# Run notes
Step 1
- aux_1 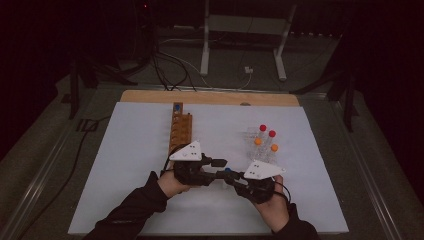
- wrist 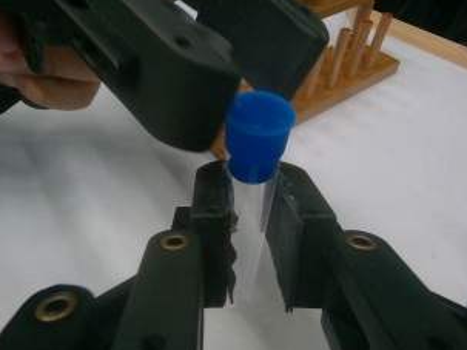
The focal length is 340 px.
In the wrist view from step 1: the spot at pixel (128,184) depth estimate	0.260 meters
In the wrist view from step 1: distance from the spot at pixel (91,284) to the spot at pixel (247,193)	0.169 meters
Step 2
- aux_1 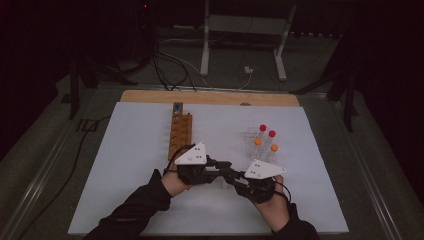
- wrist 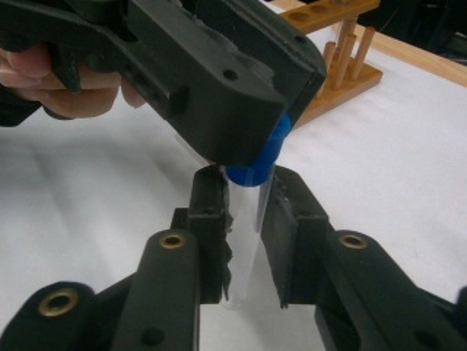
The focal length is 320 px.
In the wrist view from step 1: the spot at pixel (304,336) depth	0.190 meters
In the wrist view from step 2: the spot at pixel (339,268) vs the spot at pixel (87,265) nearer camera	The spot at pixel (339,268)
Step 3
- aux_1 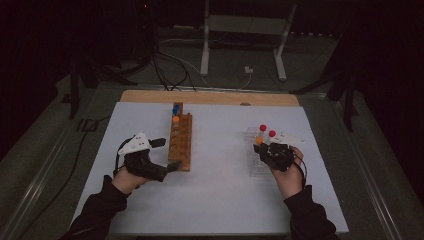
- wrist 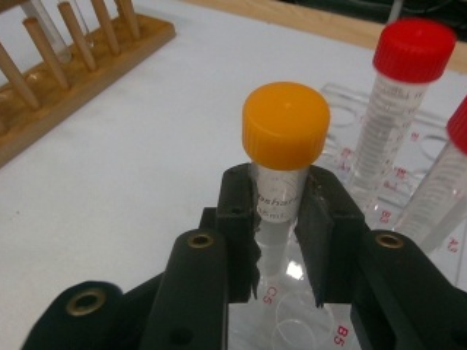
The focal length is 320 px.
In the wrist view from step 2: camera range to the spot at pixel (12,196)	0.250 meters
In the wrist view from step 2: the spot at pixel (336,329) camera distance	0.071 meters
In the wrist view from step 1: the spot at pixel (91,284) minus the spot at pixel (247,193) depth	0.126 meters
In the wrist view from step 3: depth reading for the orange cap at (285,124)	0.057 meters
